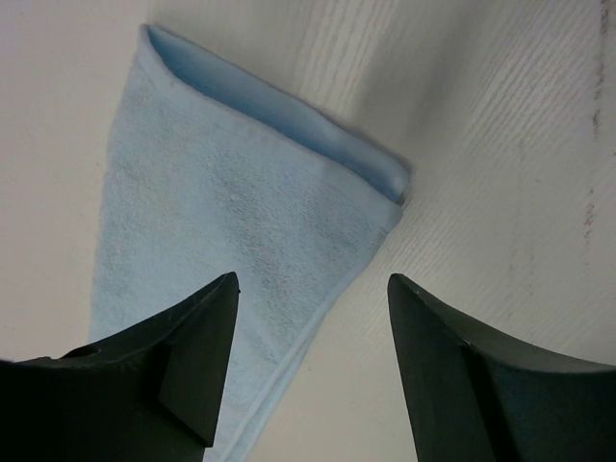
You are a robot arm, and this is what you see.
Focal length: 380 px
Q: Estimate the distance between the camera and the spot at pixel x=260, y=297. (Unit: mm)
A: 259
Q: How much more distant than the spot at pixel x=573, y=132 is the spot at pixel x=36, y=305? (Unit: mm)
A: 180
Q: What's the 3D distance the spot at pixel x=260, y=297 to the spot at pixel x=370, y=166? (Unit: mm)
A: 122
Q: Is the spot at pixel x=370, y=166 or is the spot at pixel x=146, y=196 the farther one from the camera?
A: spot at pixel x=146, y=196
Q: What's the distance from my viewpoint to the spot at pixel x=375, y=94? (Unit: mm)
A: 174
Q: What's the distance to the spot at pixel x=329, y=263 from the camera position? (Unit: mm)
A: 229
